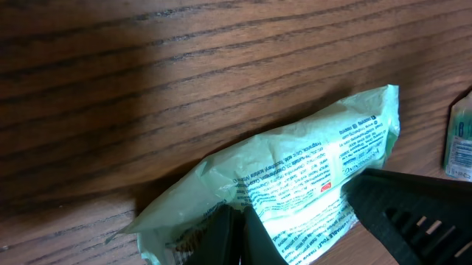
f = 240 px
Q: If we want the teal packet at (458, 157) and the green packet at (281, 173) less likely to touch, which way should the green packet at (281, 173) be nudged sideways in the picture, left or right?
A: left
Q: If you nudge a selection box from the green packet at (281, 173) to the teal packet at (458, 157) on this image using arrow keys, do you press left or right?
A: right
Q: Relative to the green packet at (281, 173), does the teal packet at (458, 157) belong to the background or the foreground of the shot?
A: the background
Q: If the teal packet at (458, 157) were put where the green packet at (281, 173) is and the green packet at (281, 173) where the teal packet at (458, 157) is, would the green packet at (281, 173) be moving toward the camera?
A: no
